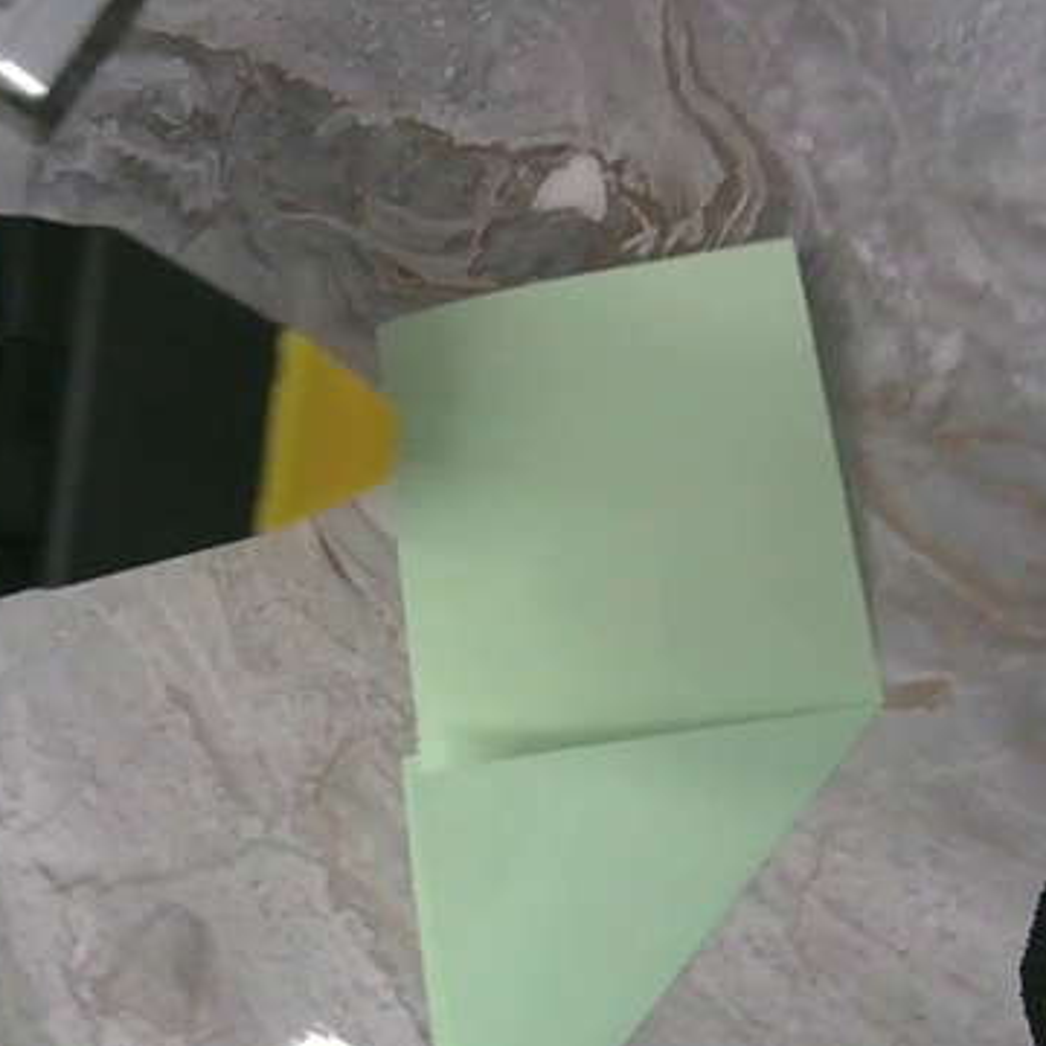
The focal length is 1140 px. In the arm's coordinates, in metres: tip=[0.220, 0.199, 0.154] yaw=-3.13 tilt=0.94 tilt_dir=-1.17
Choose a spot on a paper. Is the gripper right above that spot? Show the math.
Paper: pixel (646, 681)
Going straight down, the gripper lands at: (837, 965)
Gap right in the picture ~ -0.029 m
Gap up in the picture ~ 0.055 m
Picture right, in the arm's axes = (cos(yaw), sin(yaw)) = (cos(-3.13), sin(-3.13)) = (-1.000, -0.012)
Picture up, in the arm's axes = (-sin(yaw), cos(yaw)) = (0.012, -1.000)
Move = gap right * picture right + gap up * picture up = -0.029 * (-1.000, -0.012) + 0.055 * (0.012, -1.000) = (0.030, -0.055) m
Goal = tip + move = (0.220, 0.199) + (0.030, -0.055) = (0.250, 0.144) m
Distance to move = sqrt(0.030**2 + (-0.055)**2) = 0.063 m
Lined up (within 0.02 m)? 0.063 >= 0.02, so no
